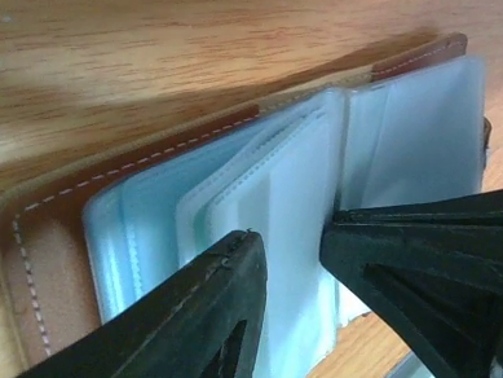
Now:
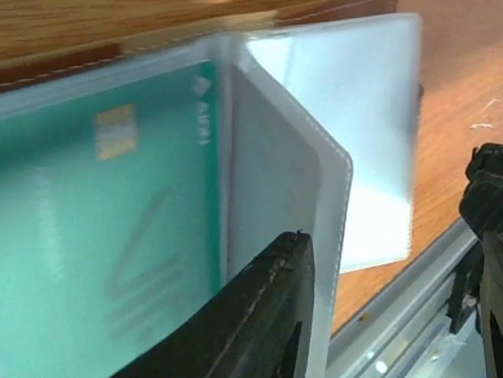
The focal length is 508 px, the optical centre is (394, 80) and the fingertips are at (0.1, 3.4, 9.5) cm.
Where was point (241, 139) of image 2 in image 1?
[348, 187]
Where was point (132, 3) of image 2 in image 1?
[271, 64]
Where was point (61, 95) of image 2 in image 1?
[218, 152]
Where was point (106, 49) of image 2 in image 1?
[250, 109]
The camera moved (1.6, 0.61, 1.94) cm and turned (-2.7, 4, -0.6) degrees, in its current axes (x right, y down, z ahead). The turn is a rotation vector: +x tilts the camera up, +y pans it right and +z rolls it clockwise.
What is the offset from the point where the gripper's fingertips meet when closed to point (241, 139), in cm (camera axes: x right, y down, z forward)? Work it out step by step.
In image 1: (348, 187)
Lens distortion: small
Corrected for the turn = (348, 187) rotated by (2.7, -4, 0.6) degrees = (312, 162)
Disparity in x = 312 - 241 = 71 px
Pixels from centre = 312 - 394 = -82 px
Depth = (focal length * move right - pixels from centre * move ahead) / disparity = (508 * 1.6 - (-82) * 1.94) / 71 = (812.8 - (-159.08)) / 71 = 971.88 / 71 = 13.7 cm
Right of the camera = (x - centre x) * depth / focal length = (241 - 394) * 13.7 / 508 = -4.1 cm
Down from the camera = (y - centre y) * depth / focal length = (139 - 80) * 13.7 / 508 = 1.6 cm
From the fingertips = (right, down, depth) - fingertips = (-4.1, 1.6, 13.7) - (0.1, 3.4, 9.5) = (-4.2, -1.8, 4.2) cm
Between the fingers? no
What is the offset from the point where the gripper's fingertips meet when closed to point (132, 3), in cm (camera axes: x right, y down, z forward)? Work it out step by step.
In image 1: (271, 64)
Lens distortion: small
Corrected for the turn = (271, 64) rotated by (2.7, -4, 0.6) degrees = (233, 38)
Disparity in x = 233 - 132 = 101 px
Pixels from centre = 233 - 394 = -161 px
Depth = (focal length * move right - pixels from centre * move ahead) / disparity = (508 * 1.6 - (-161) * 1.94) / 101 = (812.8 - (-312.34)) / 101 = 1125.14 / 101 = 11.1 cm
Right of the camera = (x - centre x) * depth / focal length = (132 - 394) * 11.1 / 508 = -5.7 cm
Down from the camera = (y - centre y) * depth / focal length = (3 - 80) * 11.1 / 508 = -1.7 cm
From the fingertips = (right, down, depth) - fingertips = (-5.7, -1.7, 11.1) - (0.1, 3.4, 9.5) = (-5.8, -5.1, 1.6) cm
Between the fingers? no
